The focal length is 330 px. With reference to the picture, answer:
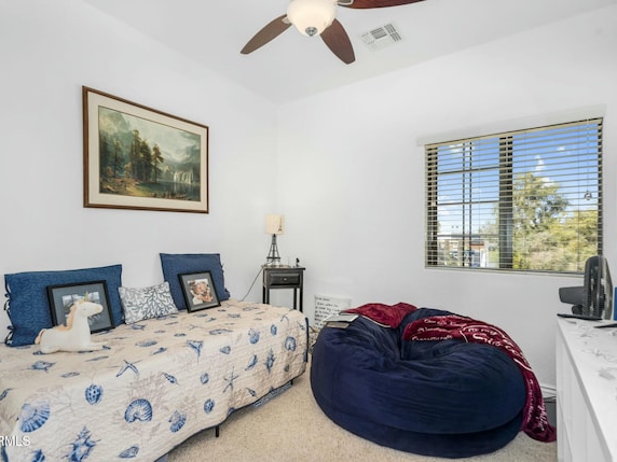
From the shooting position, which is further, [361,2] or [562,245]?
[562,245]

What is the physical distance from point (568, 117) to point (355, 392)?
255 cm

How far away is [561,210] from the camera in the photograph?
2.67m

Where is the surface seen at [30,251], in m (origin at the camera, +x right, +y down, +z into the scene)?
(-1.81, 0.13, 2.11)

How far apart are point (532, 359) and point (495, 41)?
8.66 feet

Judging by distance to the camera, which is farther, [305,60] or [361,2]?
[305,60]

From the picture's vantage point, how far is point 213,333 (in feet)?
6.99

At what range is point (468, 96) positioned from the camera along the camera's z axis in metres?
3.04

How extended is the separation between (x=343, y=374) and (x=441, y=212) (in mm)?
1910

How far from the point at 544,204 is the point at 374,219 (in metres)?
1.43

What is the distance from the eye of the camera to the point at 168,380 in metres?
1.71

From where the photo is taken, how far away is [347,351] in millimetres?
2054

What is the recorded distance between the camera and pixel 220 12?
2.48 meters

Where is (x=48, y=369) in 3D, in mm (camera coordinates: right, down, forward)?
(-1213, 647, 1514)

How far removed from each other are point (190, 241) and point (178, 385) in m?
1.64

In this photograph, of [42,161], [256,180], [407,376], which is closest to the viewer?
[407,376]

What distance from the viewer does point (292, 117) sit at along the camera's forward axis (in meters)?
4.16

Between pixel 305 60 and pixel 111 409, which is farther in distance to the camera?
pixel 305 60

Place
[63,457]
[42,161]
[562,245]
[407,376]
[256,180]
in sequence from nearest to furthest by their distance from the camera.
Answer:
1. [63,457]
2. [407,376]
3. [42,161]
4. [562,245]
5. [256,180]

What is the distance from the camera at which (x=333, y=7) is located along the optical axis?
1.74m

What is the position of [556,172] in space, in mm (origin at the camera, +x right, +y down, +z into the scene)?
(1940, -458, 2692)

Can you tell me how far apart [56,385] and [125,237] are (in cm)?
150

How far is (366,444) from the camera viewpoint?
1905mm
